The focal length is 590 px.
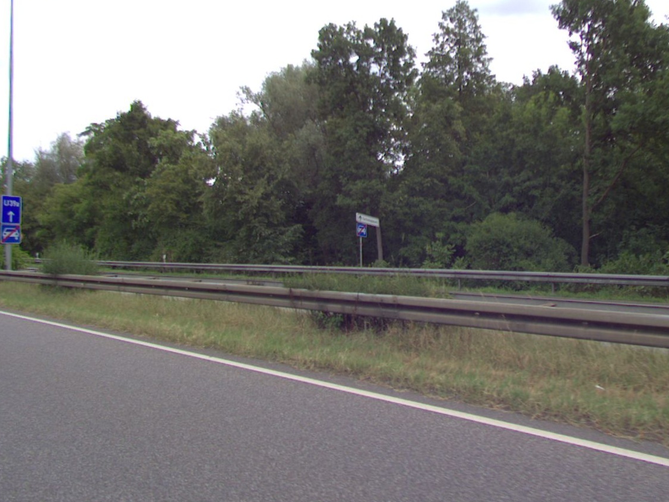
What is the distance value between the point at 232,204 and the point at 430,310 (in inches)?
1264

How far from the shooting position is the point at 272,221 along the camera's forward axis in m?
38.3

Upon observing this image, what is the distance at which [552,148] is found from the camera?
33916 mm

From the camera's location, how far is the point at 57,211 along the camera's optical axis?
6767cm

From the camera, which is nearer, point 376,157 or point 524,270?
point 524,270

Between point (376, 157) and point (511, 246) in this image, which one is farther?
point (376, 157)

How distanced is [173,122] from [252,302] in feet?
174

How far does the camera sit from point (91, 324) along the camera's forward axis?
37.4ft

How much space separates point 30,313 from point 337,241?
36.3 m

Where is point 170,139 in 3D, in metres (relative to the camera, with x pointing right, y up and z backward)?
(-13.15, 8.83, -49.99)

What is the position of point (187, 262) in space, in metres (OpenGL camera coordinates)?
(-10.82, -0.82, -46.32)

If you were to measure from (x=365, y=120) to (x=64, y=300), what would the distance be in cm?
2338

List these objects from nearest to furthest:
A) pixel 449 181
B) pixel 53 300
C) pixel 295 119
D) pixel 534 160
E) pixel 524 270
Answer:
pixel 53 300
pixel 524 270
pixel 534 160
pixel 449 181
pixel 295 119

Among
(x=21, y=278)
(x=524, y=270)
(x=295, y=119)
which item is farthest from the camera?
(x=295, y=119)

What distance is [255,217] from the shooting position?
4004 cm

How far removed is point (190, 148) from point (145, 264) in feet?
45.7

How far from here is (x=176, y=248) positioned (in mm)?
46891

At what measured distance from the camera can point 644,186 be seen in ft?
103

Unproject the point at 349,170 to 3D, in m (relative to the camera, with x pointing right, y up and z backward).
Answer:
(0.95, 4.73, -36.00)

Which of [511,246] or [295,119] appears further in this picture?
[295,119]

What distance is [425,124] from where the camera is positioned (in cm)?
3919

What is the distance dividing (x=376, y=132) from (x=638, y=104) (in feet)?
49.9

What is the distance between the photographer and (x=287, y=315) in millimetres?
9980
